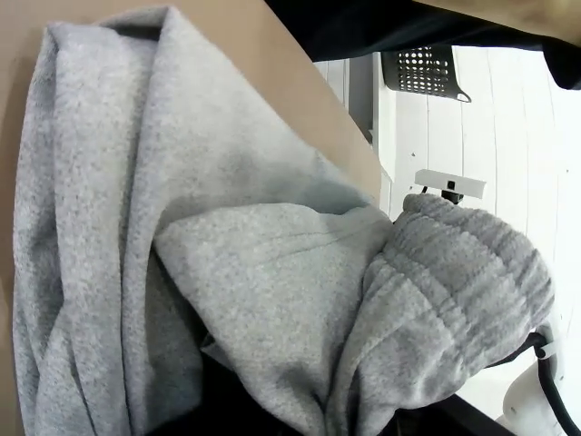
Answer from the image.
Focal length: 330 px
What's the depth of the spot at pixel (457,169) in this frame? Reply in plain English.
151.2 cm from the camera.
How much larger is the depth of the spot at pixel (405,164) than that of the spot at pixel (14,284)? Reply in plain English.
153.0 cm, approximately.
Identify whichever of the spot at pixel (483,147) and the spot at pixel (116,38) lies farther from the camera. Reply in plain English.
It would be the spot at pixel (483,147).
Is the spot at pixel (51,304) less than 4 cm from the camera? Yes or no?
no
depth of the spot at pixel (371,142)
Reply in plain English.
The spot at pixel (371,142) sits about 75.2 cm away.
How far apart, point to point, are the spot at pixel (51,304) and the spot at pixel (371,142)? Reply in plain English.
~76.0 cm
